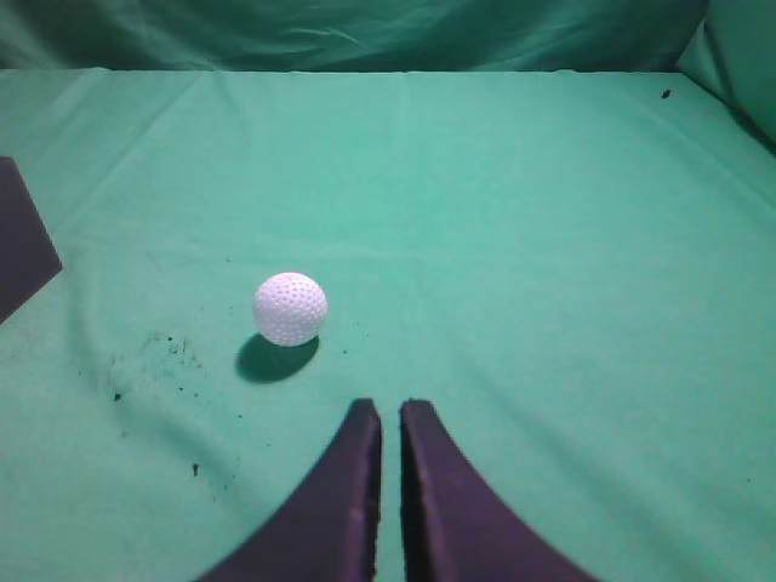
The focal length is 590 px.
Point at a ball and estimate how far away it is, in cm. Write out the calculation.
Position in the image: (292, 309)
Endpoints: (274, 343), (303, 275)
Apparent size = √((303 − 274)² + (343 − 275)²) = 74 px
Actual size ≈ 3.9 cm
Distance = focal length × actual size ÷ apparent size = 590 × 3.9 ÷ 74 = 31.1 cm
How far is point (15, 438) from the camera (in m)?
0.29
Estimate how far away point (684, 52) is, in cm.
63.4
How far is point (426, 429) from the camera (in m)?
0.10
